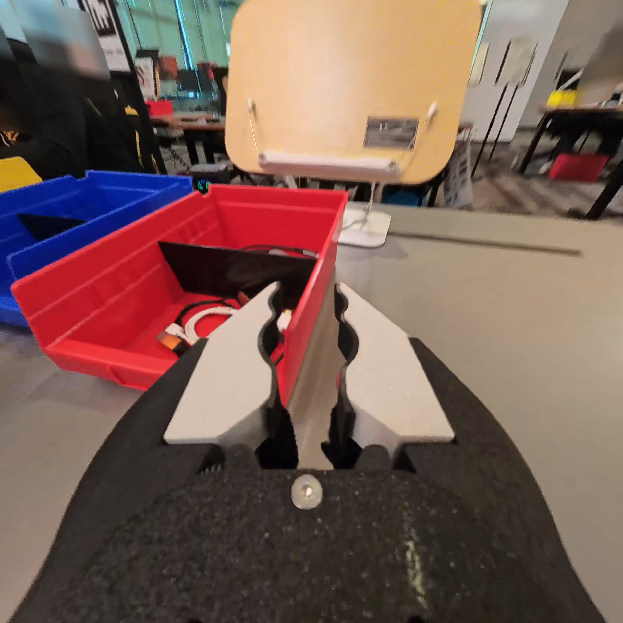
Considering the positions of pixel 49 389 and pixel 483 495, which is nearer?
pixel 483 495

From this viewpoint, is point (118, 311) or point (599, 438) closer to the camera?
point (599, 438)

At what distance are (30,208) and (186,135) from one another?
2.740m

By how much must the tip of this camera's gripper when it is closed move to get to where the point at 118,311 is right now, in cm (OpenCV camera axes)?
(-19.4, 1.6, 11.2)

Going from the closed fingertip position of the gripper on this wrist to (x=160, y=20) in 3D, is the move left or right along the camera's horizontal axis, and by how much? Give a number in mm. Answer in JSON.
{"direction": "left", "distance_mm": 2816}

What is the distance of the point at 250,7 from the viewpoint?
379 mm

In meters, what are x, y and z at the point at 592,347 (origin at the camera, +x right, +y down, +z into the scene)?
(0.298, 0.038, 0.278)

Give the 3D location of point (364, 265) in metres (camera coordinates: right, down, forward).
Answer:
(0.083, -0.073, 0.413)

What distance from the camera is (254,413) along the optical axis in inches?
2.68

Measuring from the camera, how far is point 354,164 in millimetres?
364

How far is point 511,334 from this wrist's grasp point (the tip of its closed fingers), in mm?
270

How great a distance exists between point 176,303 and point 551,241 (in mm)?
632

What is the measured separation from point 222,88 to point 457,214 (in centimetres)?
273.3

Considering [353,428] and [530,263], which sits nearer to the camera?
[353,428]

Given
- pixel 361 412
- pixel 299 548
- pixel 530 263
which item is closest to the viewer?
pixel 299 548

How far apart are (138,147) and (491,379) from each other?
1.572 m

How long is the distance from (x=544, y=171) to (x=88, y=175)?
4.832 metres

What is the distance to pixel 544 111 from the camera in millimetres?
3101

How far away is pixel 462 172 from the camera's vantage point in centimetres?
196.6

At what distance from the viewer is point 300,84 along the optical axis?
0.383 metres

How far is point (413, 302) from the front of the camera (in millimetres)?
341

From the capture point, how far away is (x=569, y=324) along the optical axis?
0.306m

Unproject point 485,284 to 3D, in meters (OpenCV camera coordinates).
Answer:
(0.246, -0.038, 0.371)

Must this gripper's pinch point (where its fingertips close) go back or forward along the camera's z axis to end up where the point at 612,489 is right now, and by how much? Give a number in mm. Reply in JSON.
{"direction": "forward", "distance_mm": 27}

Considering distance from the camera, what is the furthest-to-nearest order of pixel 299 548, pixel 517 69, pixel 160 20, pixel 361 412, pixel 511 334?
pixel 160 20 → pixel 517 69 → pixel 511 334 → pixel 361 412 → pixel 299 548

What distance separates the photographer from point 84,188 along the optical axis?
46.1 centimetres

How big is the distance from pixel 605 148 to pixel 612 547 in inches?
193.28
